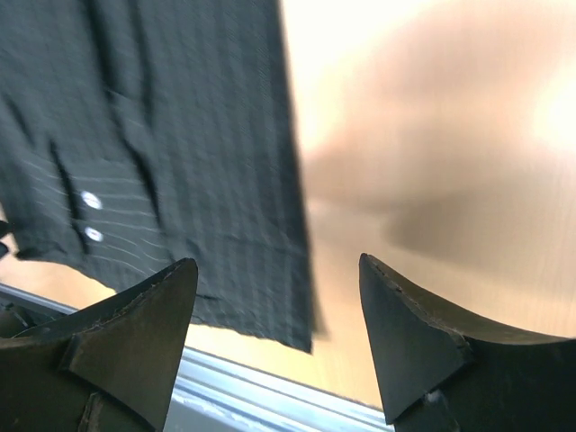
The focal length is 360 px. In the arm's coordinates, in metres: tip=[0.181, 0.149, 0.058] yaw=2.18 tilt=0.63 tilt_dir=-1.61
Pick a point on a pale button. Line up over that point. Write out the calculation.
Pale button: pixel (93, 202)
Spot straight below the gripper: (307, 234)
Error right in the image ≈ -0.148 m
Error up in the image ≈ -0.010 m (measured parallel to the ground, though from here the point appears above the landing spot)
Image right, in the arm's axes = (cos(yaw), sin(yaw)) = (cos(2.18), sin(2.18)) = (-0.572, 0.820)
Image up, in the arm's axes = (-sin(yaw), cos(yaw)) = (-0.820, -0.572)
Move = error right * image right + error up * image up = -0.148 * (-0.572, 0.820) + (-0.010) * (-0.820, -0.572) = (0.093, -0.116) m
New position = tip + move = (0.181, 0.149) + (0.093, -0.116) = (0.274, 0.033) m
Length of the move = sqrt(0.093^2 + (-0.116)^2) = 0.149 m
Already lined up (within 0.02 m)? 0.149 >= 0.02, so no
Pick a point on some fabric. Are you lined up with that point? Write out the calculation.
Fabric: pixel (147, 141)
Spot straight below the gripper: (307, 234)
Error right in the image ≈ -0.090 m
Error up in the image ≈ 0.036 m
Image right, in the arm's axes = (cos(yaw), sin(yaw)) = (cos(2.18), sin(2.18)) = (-0.572, 0.820)
Image up, in the arm's axes = (-sin(yaw), cos(yaw)) = (-0.820, -0.572)
Move = error right * image right + error up * image up = -0.090 * (-0.572, 0.820) + 0.036 * (-0.820, -0.572) = (0.022, -0.094) m
New position = tip + move = (0.181, 0.149) + (0.022, -0.094) = (0.203, 0.055) m
Length of the move = sqrt(0.022^2 + (-0.094)^2) = 0.097 m
Lined up (within 0.02 m)? 0.097 >= 0.02, so no
